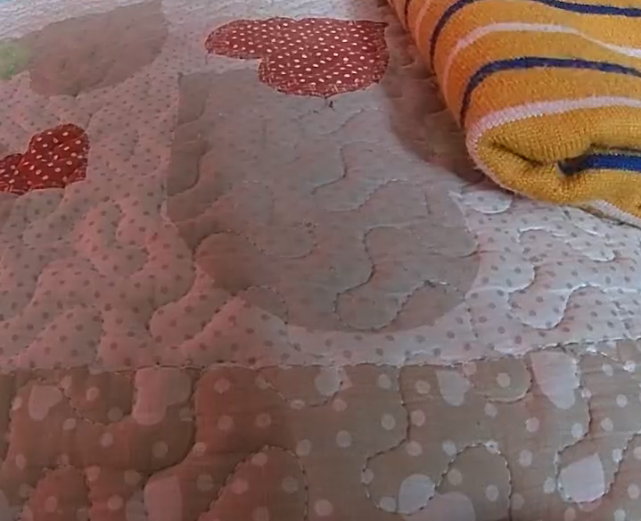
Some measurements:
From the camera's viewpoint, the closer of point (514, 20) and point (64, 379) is point (64, 379).
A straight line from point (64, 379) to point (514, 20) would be 17.7 centimetres long.
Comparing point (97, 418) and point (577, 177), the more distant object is point (577, 177).
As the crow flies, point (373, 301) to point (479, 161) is 5.4 centimetres.
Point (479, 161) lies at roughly 15.4 centimetres from the camera.
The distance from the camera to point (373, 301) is 13.7 centimetres.
